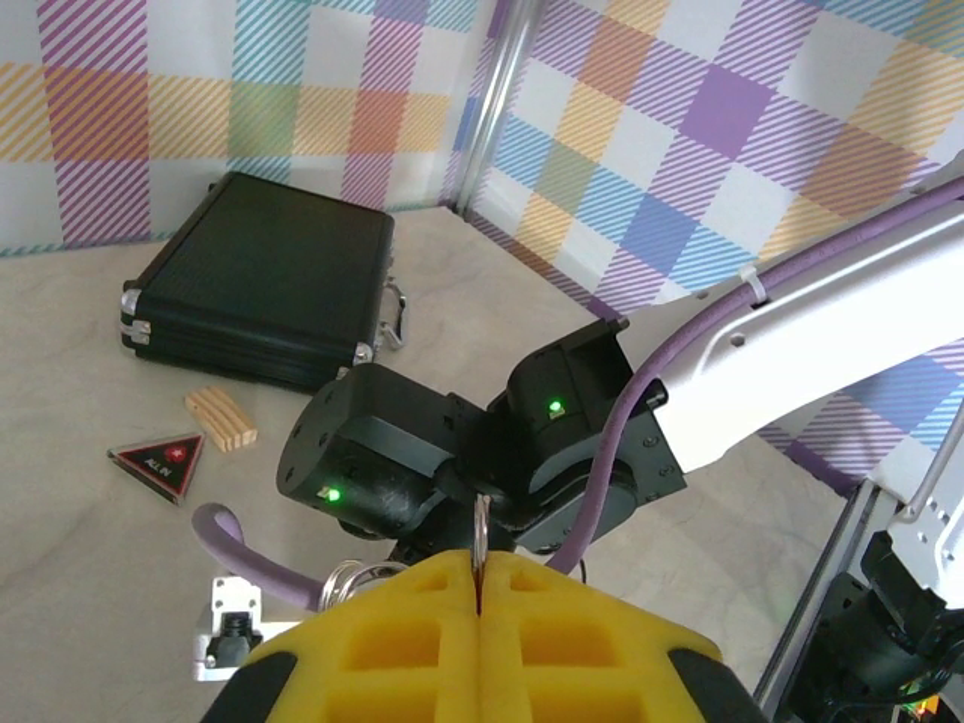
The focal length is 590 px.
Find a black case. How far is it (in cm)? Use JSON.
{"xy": [265, 286], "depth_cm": 53.8}
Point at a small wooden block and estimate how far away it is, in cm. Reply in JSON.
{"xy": [232, 430], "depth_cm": 46.6}
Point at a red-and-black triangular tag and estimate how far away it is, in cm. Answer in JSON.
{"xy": [161, 463], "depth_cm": 42.9}
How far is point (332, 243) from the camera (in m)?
0.64
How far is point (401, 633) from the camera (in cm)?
7.2
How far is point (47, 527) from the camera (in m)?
0.38
